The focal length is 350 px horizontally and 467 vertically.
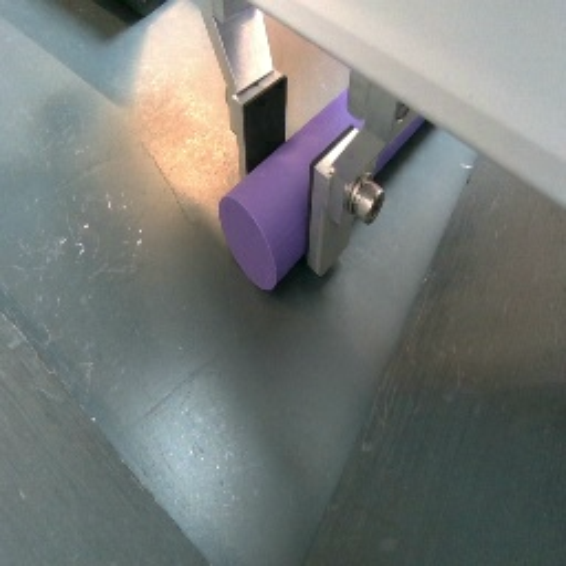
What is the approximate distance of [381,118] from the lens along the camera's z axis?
3.99 inches

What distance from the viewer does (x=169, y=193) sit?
0.16m

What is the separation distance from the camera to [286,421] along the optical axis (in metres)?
0.12

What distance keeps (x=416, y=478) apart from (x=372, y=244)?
8.3 centimetres

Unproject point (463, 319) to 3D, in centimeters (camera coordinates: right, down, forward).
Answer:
(6.2, 0.9, 11.5)

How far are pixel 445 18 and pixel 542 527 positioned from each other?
7.7 cm

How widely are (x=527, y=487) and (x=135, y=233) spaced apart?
0.15 meters

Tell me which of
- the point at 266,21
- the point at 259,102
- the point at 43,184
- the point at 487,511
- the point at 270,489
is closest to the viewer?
the point at 487,511

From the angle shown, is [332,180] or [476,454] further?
[332,180]

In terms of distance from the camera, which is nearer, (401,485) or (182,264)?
(401,485)

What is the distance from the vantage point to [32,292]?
13.8 cm

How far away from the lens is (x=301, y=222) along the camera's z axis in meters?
0.14

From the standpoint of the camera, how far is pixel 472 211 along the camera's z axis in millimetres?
147

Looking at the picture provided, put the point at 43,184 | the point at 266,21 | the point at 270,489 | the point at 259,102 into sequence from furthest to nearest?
the point at 266,21, the point at 43,184, the point at 259,102, the point at 270,489

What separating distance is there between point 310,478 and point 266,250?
2.44 inches

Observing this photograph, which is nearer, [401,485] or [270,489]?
[401,485]

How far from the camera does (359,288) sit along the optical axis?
0.480 ft

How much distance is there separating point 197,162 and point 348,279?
85mm

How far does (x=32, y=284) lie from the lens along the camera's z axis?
0.14 m

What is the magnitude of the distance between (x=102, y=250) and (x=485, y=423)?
14.7 centimetres

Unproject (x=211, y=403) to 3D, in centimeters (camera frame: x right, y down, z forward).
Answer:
(-2.4, 3.3, 12.4)

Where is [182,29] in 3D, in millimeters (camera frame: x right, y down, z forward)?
(-59, -119, 215)

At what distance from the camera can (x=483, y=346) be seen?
4.08 inches
